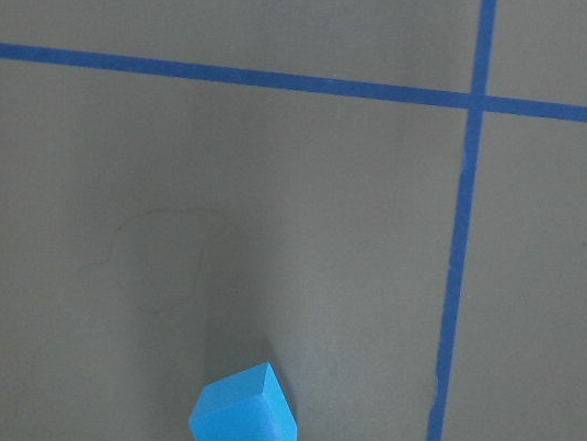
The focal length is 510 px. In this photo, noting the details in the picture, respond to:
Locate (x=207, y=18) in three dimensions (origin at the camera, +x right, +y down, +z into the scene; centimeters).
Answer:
(-5.6, -13.2, 32.6)

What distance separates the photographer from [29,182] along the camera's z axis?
1.110 ft

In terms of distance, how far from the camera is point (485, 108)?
328 mm

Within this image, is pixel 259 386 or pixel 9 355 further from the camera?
pixel 9 355

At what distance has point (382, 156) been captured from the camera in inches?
13.12

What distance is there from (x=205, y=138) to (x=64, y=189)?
101 millimetres

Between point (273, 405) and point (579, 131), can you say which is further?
point (579, 131)

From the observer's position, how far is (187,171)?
0.336m

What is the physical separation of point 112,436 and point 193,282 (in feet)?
0.404

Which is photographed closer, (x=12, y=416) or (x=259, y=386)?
(x=259, y=386)

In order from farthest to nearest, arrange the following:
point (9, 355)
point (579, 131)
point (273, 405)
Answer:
point (9, 355), point (579, 131), point (273, 405)

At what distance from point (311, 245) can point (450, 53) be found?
0.155 m

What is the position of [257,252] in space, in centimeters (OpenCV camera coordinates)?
(-2.4, 2.2, 34.1)

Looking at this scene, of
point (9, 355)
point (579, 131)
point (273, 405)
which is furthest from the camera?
point (9, 355)

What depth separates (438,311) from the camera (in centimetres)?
34.3

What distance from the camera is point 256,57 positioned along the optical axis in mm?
328

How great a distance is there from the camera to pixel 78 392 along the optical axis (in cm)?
35.2

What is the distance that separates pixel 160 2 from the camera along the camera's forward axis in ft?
1.068

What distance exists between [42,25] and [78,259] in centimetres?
15.6

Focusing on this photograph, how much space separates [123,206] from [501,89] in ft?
0.858

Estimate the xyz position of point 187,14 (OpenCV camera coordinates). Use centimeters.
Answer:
(-6.9, -13.4, 32.6)

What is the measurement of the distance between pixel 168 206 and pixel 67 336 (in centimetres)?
11.4

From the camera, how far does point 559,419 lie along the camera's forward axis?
0.350 meters
